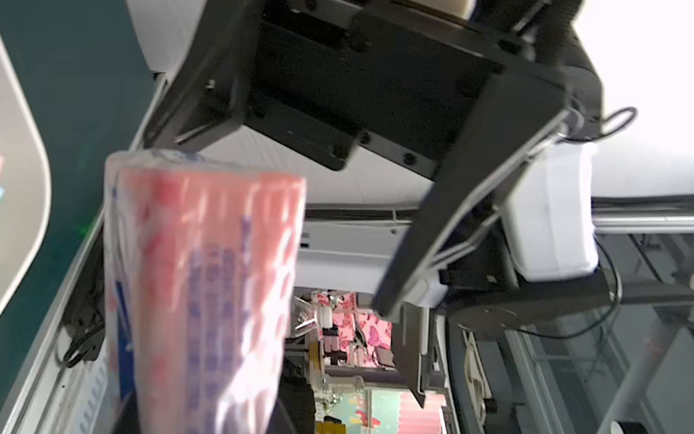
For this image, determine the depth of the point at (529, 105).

16.8 centimeters

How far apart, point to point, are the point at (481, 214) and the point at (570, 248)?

21.7 centimeters

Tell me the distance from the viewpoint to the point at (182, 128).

18.9 centimeters

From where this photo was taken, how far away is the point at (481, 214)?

21.5 centimeters

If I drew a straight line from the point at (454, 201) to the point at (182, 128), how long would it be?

10.5 centimeters

